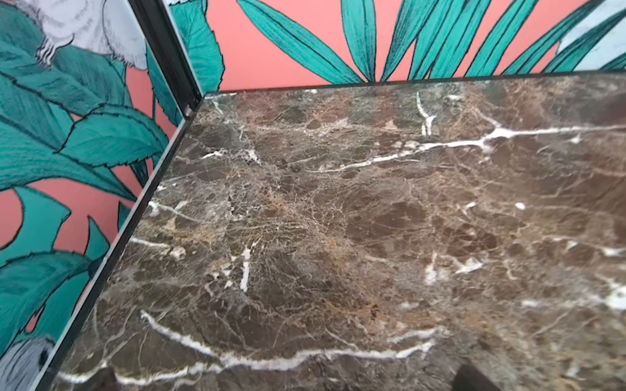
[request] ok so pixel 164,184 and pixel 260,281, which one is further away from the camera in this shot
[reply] I think pixel 164,184.
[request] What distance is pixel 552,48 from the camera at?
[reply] About 41.2 cm.
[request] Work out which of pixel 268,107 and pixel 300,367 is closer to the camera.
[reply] That would be pixel 300,367.
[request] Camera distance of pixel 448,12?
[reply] It's 39.7 cm away.
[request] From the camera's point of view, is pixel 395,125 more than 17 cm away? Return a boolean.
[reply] True
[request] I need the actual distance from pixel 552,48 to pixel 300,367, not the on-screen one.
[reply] Around 42.8 cm.
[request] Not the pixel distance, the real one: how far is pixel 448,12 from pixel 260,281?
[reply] I get 34.8 cm.
